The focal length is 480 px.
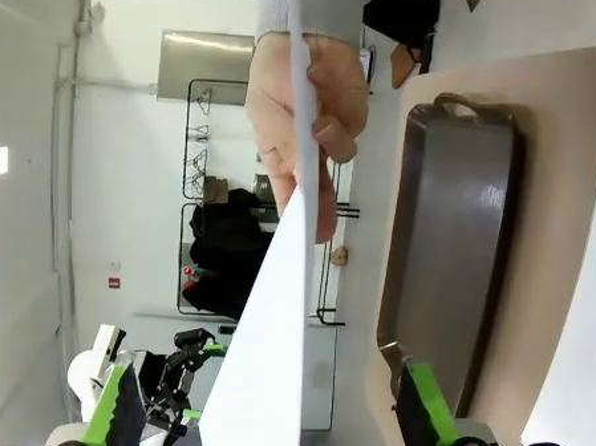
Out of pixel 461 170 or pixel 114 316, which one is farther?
pixel 114 316

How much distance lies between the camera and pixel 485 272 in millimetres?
498

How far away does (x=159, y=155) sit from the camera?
161.37 inches

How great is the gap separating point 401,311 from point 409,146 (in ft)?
0.829

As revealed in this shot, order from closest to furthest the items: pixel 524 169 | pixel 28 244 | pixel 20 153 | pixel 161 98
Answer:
1. pixel 524 169
2. pixel 20 153
3. pixel 28 244
4. pixel 161 98

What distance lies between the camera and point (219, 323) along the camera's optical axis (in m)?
4.529

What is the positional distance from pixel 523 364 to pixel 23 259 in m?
3.664

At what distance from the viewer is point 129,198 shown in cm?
415.6

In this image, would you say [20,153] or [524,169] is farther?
[20,153]

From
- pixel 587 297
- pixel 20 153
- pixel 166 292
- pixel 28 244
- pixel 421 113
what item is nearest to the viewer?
pixel 587 297

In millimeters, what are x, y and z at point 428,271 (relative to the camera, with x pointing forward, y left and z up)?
(652, -182, -67)

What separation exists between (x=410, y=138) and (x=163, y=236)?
3853 millimetres

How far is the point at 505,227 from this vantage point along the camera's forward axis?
0.445m

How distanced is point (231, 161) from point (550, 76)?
388.9 centimetres

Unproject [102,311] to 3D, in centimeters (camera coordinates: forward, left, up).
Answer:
(440.0, 191.6, -87.1)

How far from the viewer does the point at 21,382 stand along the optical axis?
3142 millimetres

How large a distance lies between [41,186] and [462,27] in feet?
10.835

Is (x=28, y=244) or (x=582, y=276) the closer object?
(x=582, y=276)

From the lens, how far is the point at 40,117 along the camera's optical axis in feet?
11.107

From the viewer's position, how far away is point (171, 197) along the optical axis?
4.197 meters

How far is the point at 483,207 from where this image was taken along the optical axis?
51.1 cm

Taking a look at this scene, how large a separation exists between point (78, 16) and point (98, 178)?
1.516m

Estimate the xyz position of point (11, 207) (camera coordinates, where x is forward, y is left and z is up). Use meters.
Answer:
(3.008, 2.050, 0.117)
